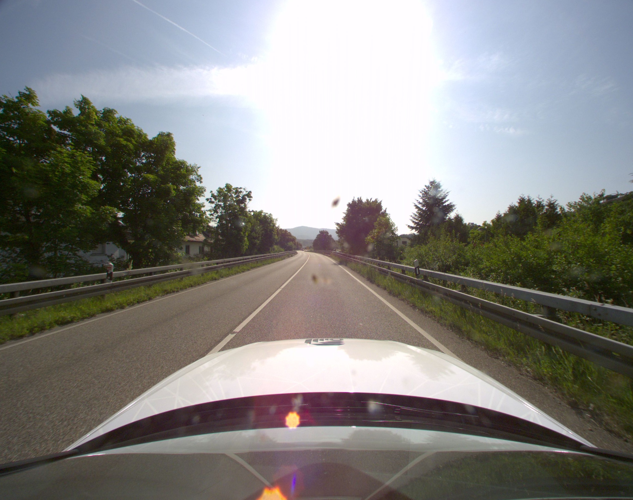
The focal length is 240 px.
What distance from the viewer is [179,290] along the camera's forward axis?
30.6 feet

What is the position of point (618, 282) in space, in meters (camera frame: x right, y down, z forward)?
(5.36, 0.61, 4.27)

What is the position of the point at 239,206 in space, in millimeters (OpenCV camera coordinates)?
(-8258, -4230, 23961)

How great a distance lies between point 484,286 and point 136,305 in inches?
352

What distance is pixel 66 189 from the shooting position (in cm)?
746

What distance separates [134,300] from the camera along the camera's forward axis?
710 cm

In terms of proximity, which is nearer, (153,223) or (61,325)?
(61,325)

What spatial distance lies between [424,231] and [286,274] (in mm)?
29177

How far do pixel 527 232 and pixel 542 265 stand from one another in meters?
1.88

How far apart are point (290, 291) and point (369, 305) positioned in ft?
10.9

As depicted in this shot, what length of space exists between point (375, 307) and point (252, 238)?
23.7 meters

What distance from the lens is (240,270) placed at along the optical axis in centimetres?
1726

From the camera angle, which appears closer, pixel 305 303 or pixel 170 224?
pixel 305 303

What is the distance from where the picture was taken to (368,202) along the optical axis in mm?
28316

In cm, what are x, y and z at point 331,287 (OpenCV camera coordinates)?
(42, 154, 955)

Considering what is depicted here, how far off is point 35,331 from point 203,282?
6738 mm

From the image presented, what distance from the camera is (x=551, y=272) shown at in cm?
534

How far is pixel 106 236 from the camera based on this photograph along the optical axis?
435 inches

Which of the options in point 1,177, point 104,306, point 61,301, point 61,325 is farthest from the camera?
point 1,177

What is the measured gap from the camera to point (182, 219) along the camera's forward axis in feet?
43.2

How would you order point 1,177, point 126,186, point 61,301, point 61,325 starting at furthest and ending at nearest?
point 126,186
point 1,177
point 61,301
point 61,325

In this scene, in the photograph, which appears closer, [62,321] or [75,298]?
[62,321]

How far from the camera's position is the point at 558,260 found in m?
5.14
